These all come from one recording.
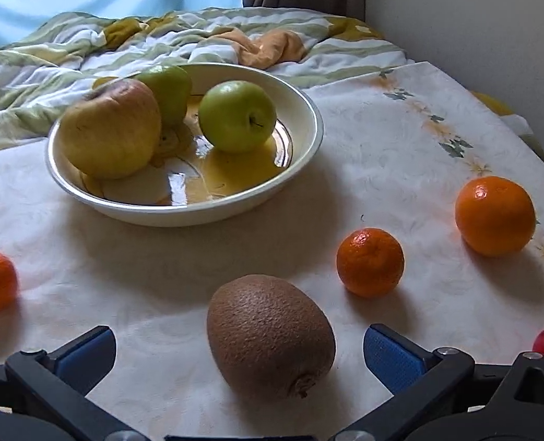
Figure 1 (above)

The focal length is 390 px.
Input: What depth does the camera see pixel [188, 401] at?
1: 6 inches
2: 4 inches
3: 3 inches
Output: 1
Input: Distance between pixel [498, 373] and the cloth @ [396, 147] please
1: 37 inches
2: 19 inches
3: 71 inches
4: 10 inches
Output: 4
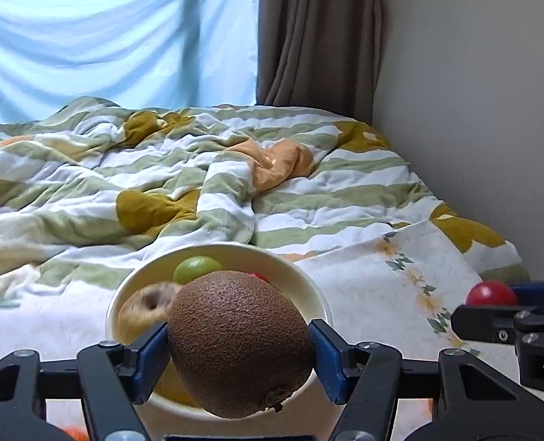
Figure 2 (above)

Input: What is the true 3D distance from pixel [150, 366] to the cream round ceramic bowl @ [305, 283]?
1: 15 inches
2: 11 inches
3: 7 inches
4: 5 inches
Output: 2
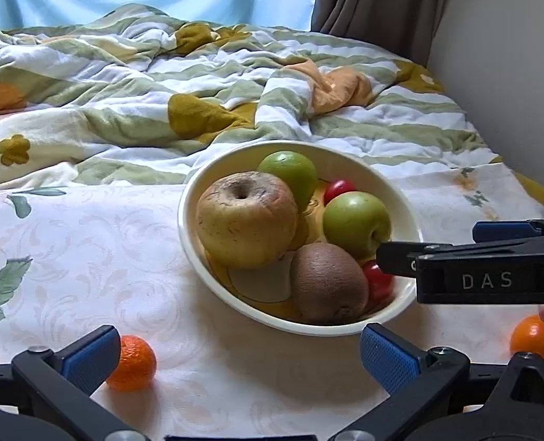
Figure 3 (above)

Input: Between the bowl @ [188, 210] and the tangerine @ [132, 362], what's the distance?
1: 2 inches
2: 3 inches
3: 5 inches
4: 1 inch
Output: 3
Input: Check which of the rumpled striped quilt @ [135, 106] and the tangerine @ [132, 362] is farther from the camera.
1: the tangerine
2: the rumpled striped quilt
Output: 2
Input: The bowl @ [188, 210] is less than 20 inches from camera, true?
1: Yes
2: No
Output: 1
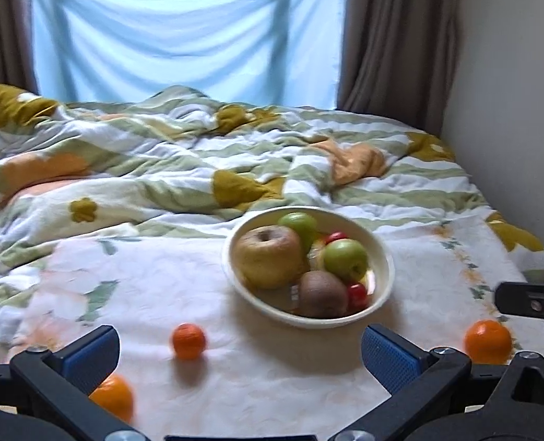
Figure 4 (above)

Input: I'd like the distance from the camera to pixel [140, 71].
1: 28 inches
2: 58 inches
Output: 2
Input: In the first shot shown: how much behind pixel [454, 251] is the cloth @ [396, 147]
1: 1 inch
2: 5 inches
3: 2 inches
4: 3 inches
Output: 4
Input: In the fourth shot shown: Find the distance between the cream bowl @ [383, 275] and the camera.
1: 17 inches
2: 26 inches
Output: 1
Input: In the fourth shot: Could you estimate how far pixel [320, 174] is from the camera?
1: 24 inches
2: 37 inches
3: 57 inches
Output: 2
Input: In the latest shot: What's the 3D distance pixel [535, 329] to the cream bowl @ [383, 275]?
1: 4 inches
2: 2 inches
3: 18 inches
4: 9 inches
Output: 4
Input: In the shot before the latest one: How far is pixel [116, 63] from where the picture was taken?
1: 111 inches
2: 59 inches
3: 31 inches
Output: 3
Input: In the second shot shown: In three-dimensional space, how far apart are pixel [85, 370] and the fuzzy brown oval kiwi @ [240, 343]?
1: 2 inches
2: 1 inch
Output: 1
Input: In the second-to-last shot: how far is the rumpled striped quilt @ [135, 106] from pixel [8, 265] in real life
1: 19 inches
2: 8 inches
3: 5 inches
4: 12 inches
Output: 1
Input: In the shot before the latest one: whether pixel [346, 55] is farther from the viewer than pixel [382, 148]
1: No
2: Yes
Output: 2
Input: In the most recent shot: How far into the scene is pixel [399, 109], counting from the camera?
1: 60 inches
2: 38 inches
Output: 1
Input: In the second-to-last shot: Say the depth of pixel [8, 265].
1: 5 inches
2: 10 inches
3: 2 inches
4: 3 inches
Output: 2
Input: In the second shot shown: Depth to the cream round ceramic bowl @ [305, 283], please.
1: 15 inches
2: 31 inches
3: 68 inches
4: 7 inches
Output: 1
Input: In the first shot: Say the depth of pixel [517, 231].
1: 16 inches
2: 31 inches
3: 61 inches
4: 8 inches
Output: 4
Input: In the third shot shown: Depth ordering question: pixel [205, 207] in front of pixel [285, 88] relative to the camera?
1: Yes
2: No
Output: 1
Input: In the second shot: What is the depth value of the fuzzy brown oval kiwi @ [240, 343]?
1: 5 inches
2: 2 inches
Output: 1
